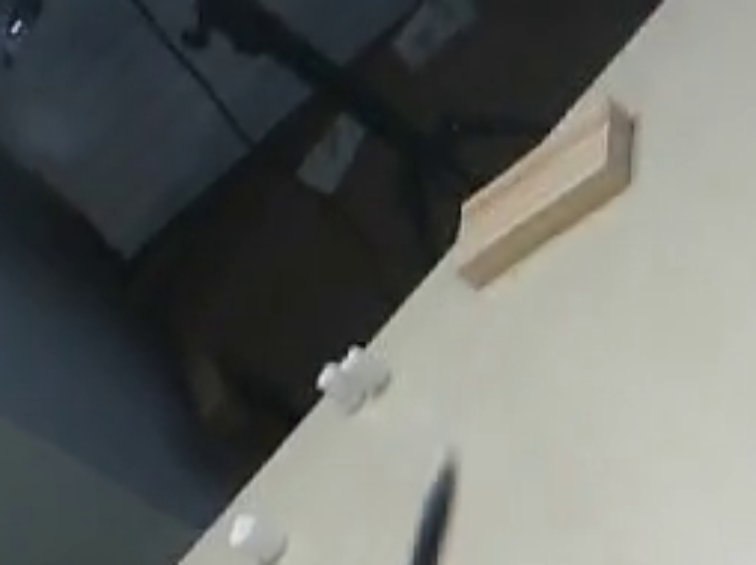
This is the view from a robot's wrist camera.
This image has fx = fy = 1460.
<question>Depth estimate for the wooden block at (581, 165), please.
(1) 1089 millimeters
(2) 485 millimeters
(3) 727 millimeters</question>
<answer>3</answer>
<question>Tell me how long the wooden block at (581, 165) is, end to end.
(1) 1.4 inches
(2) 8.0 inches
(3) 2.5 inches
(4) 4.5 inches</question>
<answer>4</answer>
